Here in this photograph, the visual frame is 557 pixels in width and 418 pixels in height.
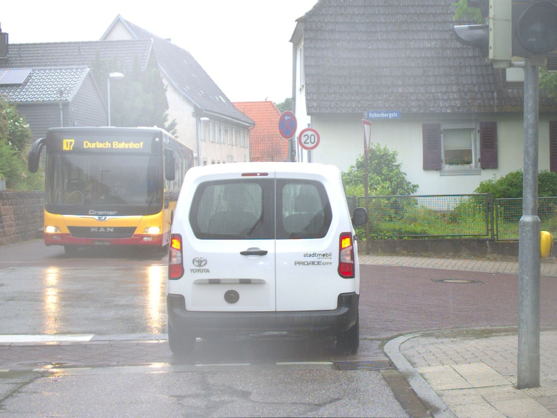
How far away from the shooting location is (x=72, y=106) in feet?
162

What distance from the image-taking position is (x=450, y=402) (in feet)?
28.3

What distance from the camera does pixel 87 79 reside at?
51274 mm

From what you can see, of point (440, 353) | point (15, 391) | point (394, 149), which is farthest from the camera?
point (394, 149)

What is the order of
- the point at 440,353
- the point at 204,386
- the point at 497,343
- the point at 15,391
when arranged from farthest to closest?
the point at 497,343 → the point at 440,353 → the point at 204,386 → the point at 15,391

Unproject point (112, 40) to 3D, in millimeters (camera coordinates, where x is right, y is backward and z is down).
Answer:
(-9066, -65290, -9114)

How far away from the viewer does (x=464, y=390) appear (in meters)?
9.02

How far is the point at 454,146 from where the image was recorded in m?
32.7

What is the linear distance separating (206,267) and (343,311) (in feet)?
4.18

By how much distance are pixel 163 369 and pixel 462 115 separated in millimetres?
22933

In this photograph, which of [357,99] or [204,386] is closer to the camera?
[204,386]

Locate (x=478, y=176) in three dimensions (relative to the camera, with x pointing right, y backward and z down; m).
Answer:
(5.46, -32.54, -0.88)

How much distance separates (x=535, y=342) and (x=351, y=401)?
385 cm

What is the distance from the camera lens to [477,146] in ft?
108

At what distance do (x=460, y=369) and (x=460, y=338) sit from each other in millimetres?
2555

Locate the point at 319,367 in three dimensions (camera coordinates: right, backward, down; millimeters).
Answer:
(360, -10418, 1376)

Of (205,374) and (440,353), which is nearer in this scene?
(205,374)

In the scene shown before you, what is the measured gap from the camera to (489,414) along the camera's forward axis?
8.13 metres

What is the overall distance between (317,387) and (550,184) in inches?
815

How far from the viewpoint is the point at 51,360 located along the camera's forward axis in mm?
11229

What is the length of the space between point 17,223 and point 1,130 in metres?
4.39

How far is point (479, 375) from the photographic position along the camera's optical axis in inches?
380

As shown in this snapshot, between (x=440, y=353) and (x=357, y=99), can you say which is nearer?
(x=440, y=353)
